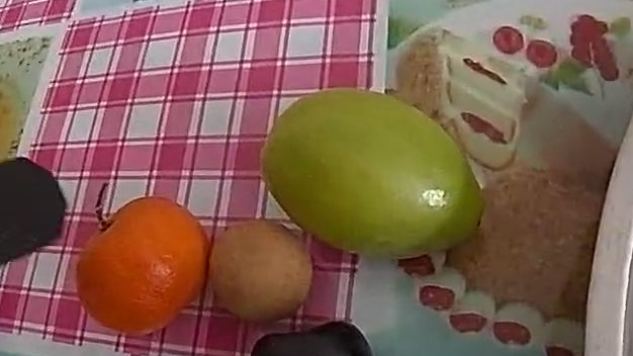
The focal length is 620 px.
If the small brown fruit at <261, 270> were exchanged with the tangerine at <143, 266>, would the small brown fruit at <261, 270> have to travel leftward in the camera's view?
=> yes
Which way, rightward or leftward in the camera's view, must the tangerine at <143, 266> be slid to knock into the small brown fruit at <261, 270>?
=> rightward
Which of the green mango at <362, 170> or the tangerine at <143, 266> sits with a smaller gap to the image's upper border?
=> the green mango
